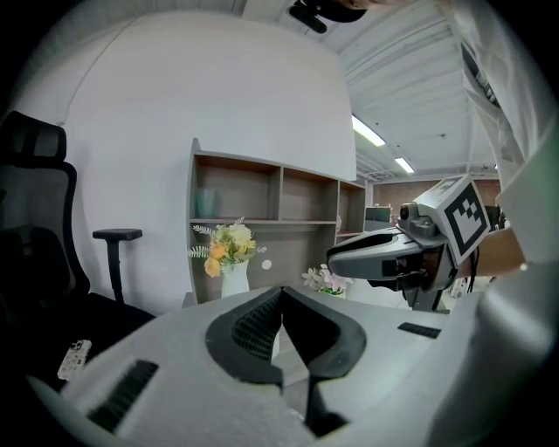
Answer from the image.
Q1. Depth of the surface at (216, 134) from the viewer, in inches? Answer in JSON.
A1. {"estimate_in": 18.3}

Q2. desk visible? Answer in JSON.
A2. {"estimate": true}

